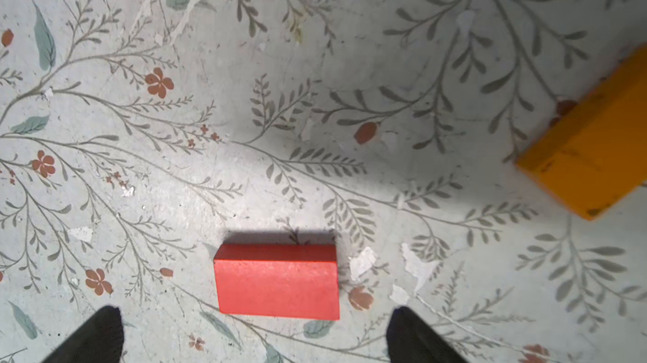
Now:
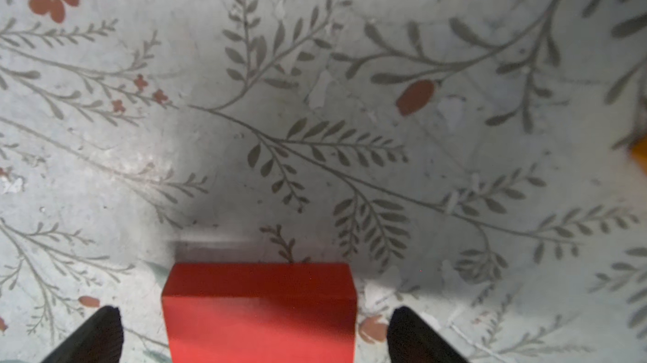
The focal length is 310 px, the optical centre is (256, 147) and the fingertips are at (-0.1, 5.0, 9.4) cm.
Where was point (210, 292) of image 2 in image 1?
[245, 259]
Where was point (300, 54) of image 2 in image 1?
[294, 110]
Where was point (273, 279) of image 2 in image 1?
[284, 252]
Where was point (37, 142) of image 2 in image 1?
[144, 165]
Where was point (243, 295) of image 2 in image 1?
[265, 261]
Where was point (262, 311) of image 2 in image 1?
[278, 273]
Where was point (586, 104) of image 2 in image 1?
[477, 134]
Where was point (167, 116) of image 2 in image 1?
[218, 148]
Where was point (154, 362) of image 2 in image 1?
[206, 321]
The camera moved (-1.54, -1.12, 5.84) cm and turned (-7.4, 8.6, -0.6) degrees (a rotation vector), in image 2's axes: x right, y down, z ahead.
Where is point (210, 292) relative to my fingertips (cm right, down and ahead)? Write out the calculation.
Same point in image 1: (245, 259)
Lens distortion: small
With the camera's turn undone = (245, 259) rotated by (7.4, -8.6, 0.6) degrees = (198, 217)
Shift in y = 217 − 292 = -75 px
Pixels from centre = 217 − 147 = 70 px
Depth = (focal length × move down − pixels from centre × move ahead) / shift = (310 × (-1.12) − 70 × 5.84) / (-75) = (-347.2 − 408.8) / (-75) = -756 / (-75) = 10.1 cm
Right of the camera ≈ -1.5 cm
Down from the camera ≈ 4.4 cm
From the fingertips = (right, down, depth) − fingertips = (-1.5, 4.4, 10.1) − (-0.1, 5.0, 9.4) = (-1.4, -0.6, 0.7) cm
Would the fingertips close on that exact spot? maybe
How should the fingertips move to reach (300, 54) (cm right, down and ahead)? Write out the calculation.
Same point in image 1: (294, 110)
Lens distortion: small
With the camera's turn undone = (294, 110) rotated by (7.4, -8.6, 0.6) degrees = (248, 69)
Shift in x = 248 − 300 = -52 px
Pixels from centre = 248 − 256 = -8 px
Depth = (focal length × move right − pixels from centre × move ahead) / shift = (310 × (-1.54) − (-8) × 5.84) / (-52) = (-477.4 − (-46.72)) / (-52) = -430.68 / (-52) = 8.3 cm
Right of the camera ≈ 1.2 cm
Down from the camera ≈ -2.3 cm
From the fingertips = (right, down, depth) − fingertips = (1.2, -2.3, 8.3) − (-0.1, 5.0, 9.4) = (1.3, -7.3, -1.1) cm
Would the fingertips close on that exact spot? no
